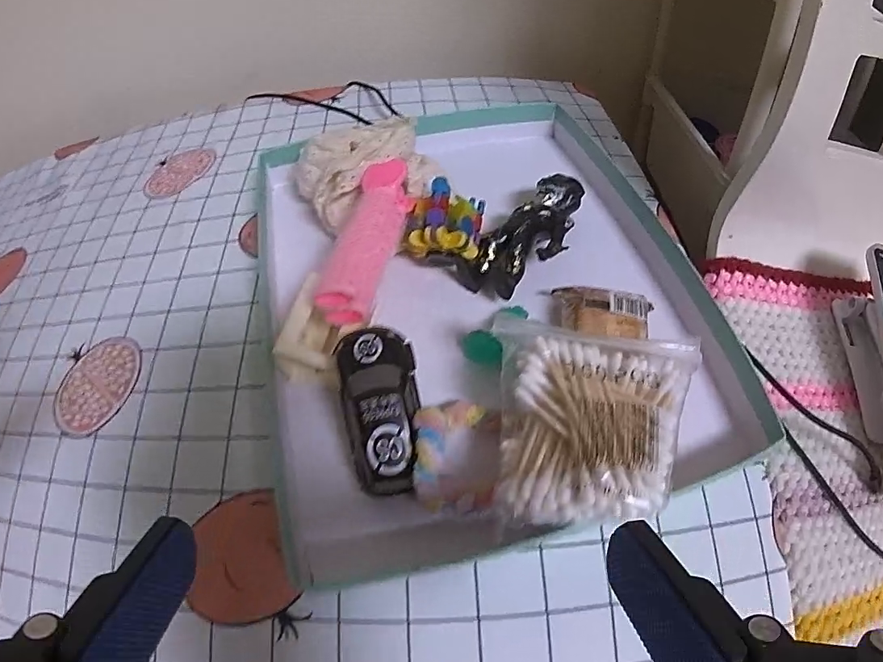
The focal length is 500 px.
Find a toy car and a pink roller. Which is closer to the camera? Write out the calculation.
Toy car: at (372, 358), depth ≈ 20.4 cm
Pink roller: at (368, 242), depth ≈ 22.8 cm
Compare the depths: 20.4 < 22.8
Closer: toy car
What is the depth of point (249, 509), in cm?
21.7
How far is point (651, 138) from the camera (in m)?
0.458
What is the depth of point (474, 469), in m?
0.213
